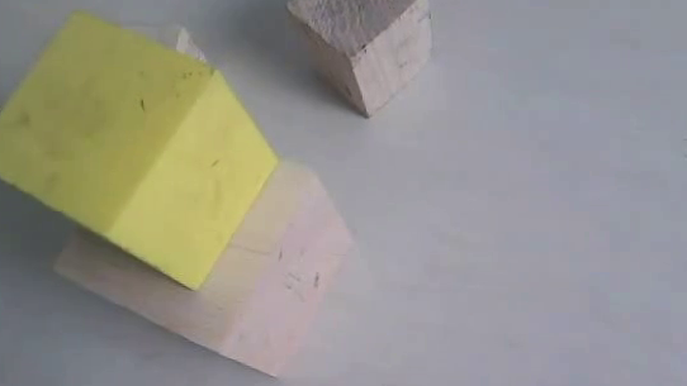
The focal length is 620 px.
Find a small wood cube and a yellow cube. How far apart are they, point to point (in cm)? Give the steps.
Small wood cube: pixel (368, 36), depth ~ 29.3 cm
Yellow cube: pixel (128, 134), depth ~ 19.0 cm
Difference across the image ~ 10.0 cm
Depth difference = 29.3 - 19.0 = 10.3 cm
Straight-line distance = sqrt(difference across the image**2 + depth difference**2) = sqrt(10.0**2 + 10.3**2) = 14.4 cm
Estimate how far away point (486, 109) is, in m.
0.325
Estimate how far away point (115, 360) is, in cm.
32.1
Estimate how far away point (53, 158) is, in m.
0.191
